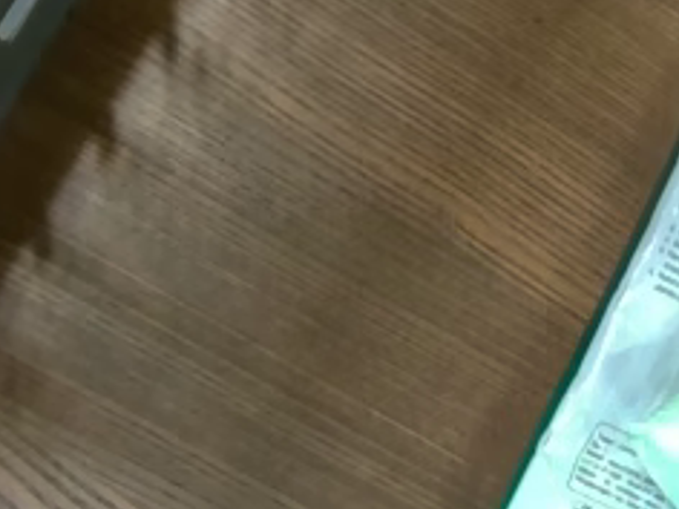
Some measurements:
Relative to the camera, pixel (153, 251) sits at a depth of 29.6 centimeters.
In camera coordinates, pixel (30, 96) has a depth of 30.2 centimeters.
Straight-line distance, pixel (50, 335) to pixel (335, 332): 8.6 centimeters.
In camera coordinates, pixel (107, 35) has a depth of 30.2 centimeters.
The estimated distance from pixel (107, 35) to pixel (56, 392) is 11.1 centimeters.
The depth of pixel (56, 392) is 29.5 centimeters.
The image puts pixel (335, 332) at a depth of 28.9 centimeters.
